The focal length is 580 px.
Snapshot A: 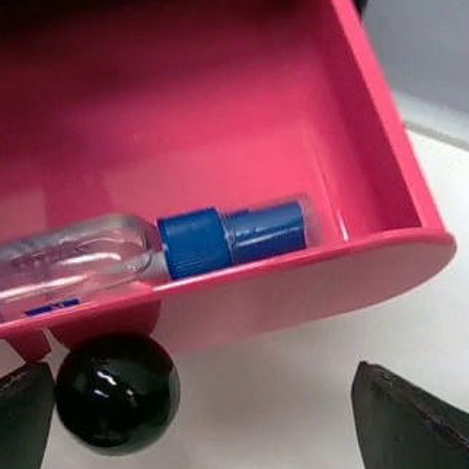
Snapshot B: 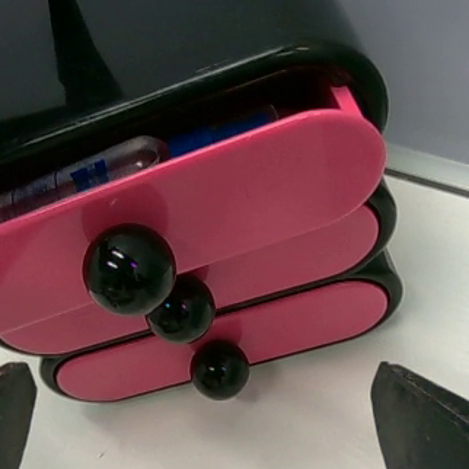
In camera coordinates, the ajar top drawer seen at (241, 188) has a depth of 18.5 cm.
